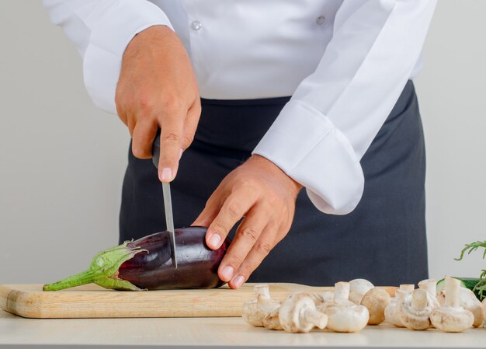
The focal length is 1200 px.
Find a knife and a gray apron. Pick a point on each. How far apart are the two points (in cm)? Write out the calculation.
Knife: at (166, 201), depth ~ 138.8 cm
Gray apron: at (313, 230), depth ~ 175.6 cm
Gap in the image plane ~ 19.8 cm
Depth gap = 175.6 - 138.8 = 36.8 cm
Total distance = sqrt(gap in the image plane**2 + depth gap**2) = sqrt(19.8**2 + 36.8**2) = 41.8 cm
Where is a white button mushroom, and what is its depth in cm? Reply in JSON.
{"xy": [452, 310], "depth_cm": 113.8}
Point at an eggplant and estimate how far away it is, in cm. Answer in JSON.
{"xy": [153, 263], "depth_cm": 138.4}
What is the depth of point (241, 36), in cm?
165.9
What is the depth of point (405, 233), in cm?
179.6
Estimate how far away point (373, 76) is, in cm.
155.6
